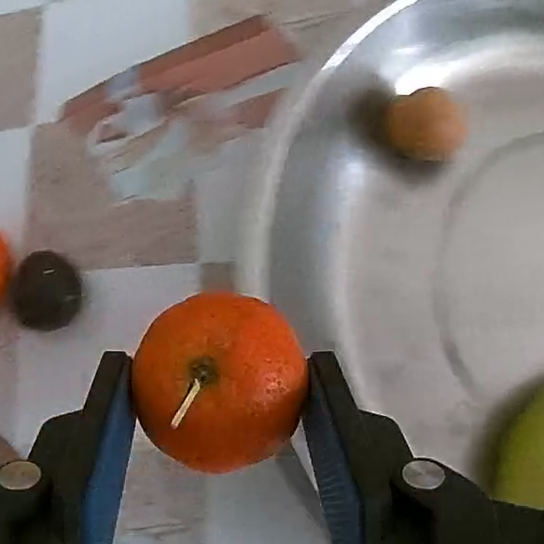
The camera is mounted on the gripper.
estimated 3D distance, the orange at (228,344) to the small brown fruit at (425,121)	11.3 centimetres
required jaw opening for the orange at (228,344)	3.4 centimetres
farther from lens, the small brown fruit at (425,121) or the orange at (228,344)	the small brown fruit
